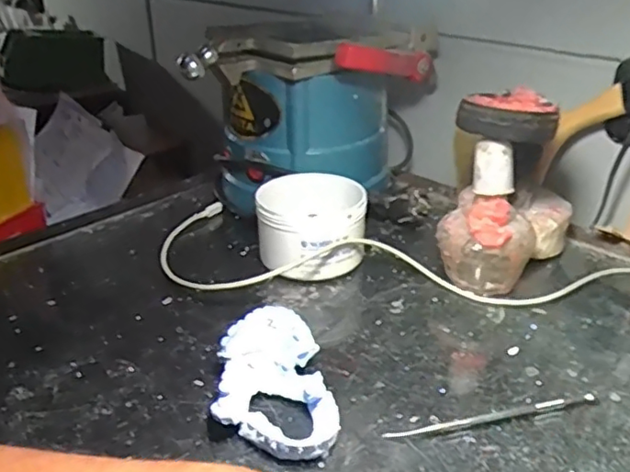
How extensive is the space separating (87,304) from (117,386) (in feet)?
0.396

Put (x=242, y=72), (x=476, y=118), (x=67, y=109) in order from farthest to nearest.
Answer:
(x=67, y=109) > (x=242, y=72) > (x=476, y=118)

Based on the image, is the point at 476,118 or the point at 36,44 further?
the point at 36,44

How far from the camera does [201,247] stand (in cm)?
58.9

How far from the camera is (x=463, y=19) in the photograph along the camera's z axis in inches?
29.71

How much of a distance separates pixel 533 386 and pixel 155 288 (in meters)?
0.300

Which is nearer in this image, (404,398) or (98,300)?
(404,398)

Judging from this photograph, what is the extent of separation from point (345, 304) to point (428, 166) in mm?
317

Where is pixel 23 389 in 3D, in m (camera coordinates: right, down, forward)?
(-0.190, 0.100, 0.406)

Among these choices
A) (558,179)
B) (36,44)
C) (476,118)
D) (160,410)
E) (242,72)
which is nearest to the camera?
(160,410)

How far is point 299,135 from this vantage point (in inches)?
22.22

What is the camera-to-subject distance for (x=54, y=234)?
60.6 cm

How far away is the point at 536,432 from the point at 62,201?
0.701 meters

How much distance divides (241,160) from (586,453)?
0.393 m

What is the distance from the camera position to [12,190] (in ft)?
2.158

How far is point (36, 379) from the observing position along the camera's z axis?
0.413 meters

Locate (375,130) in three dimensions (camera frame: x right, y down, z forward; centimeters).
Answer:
(5.9, -10.3, 61.5)

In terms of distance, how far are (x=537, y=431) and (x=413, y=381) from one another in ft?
0.264

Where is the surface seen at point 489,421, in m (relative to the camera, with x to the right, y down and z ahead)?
(0.106, 0.112, 0.377)

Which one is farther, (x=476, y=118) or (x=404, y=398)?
(x=476, y=118)

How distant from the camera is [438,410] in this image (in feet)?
1.263

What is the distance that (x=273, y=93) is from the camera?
55.8cm

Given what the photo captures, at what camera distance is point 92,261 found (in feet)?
1.860
